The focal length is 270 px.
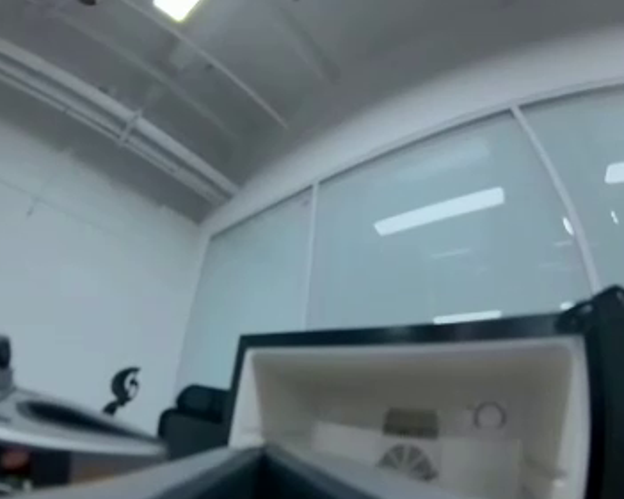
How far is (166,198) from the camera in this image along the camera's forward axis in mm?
2102

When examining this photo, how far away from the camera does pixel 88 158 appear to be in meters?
1.651

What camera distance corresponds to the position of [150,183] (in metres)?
2.028

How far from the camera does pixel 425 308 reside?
90.3 centimetres

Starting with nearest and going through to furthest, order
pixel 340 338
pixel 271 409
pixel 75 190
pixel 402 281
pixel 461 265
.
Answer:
pixel 340 338
pixel 271 409
pixel 461 265
pixel 402 281
pixel 75 190

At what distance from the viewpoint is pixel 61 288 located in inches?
47.16

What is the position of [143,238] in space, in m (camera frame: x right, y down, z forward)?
(-1.246, -0.133, 1.790)

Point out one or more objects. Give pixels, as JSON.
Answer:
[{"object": "fridge", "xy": [432, 386]}]

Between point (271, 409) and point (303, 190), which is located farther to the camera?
point (303, 190)

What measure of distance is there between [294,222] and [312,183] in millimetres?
269

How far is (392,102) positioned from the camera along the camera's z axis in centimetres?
164.5

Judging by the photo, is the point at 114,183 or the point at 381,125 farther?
the point at 114,183

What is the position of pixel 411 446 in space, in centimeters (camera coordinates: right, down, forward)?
(16.6, 28.6, 33.3)

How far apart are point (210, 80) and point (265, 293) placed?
1.968 m

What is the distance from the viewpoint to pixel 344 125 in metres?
1.805

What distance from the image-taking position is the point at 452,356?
0.755 feet

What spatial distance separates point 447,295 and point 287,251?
0.867 metres

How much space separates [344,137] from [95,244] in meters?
1.771
